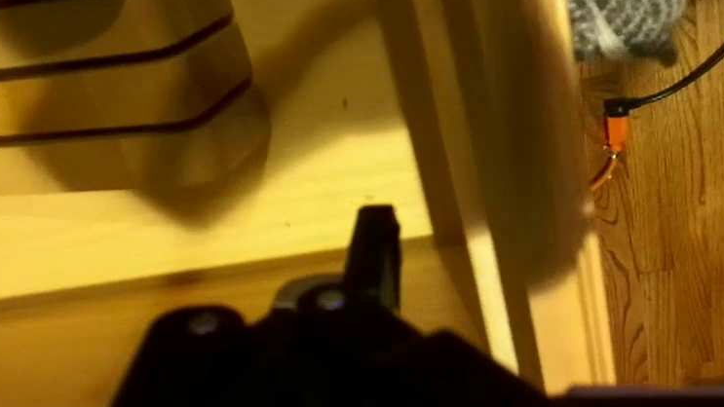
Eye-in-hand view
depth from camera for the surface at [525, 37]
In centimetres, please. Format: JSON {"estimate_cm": 14.8}
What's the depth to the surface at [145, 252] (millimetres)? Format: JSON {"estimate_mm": 322}
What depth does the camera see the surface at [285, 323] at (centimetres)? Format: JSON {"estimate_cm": 11.9}
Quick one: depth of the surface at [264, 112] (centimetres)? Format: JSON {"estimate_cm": 28.1}
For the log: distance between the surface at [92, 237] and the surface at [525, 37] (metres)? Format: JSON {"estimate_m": 0.233}
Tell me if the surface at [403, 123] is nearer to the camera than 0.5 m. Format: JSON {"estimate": true}
